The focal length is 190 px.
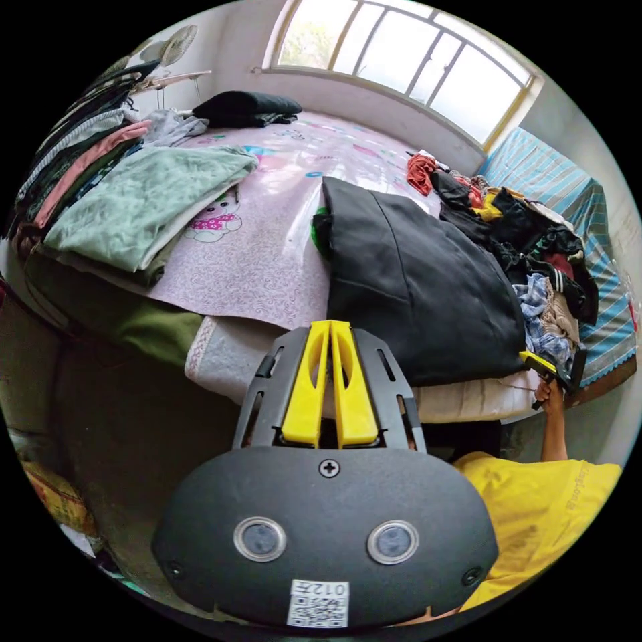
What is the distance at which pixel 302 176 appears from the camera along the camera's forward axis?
430mm

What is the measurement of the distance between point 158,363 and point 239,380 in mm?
128

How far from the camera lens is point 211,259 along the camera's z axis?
0.870 feet

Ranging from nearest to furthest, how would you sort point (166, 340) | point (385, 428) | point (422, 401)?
point (385, 428) < point (166, 340) < point (422, 401)

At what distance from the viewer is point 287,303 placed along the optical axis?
236mm

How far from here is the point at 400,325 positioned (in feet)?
0.76

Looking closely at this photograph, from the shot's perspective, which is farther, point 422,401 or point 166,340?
point 422,401

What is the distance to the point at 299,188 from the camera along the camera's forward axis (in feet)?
1.28

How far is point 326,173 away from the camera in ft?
1.52

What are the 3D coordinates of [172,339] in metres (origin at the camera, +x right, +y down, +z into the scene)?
(-0.202, 0.017, 0.206)

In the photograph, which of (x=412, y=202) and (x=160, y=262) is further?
(x=412, y=202)

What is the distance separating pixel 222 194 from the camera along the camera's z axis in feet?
1.09

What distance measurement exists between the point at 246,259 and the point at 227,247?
0.06m

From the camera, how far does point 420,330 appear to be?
0.24m

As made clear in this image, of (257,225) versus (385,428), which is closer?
(385,428)

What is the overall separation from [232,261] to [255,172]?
1.152 ft

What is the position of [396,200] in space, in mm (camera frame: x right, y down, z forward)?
(197, -337, 414)

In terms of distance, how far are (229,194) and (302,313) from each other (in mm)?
355

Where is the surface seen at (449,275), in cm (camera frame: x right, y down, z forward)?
(26.6, -10.7, 33.2)

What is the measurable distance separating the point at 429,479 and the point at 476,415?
398 mm

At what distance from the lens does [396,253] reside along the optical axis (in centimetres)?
27.9

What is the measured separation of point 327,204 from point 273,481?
1.326ft

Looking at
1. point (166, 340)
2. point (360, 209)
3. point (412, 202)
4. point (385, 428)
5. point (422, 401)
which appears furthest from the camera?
point (412, 202)
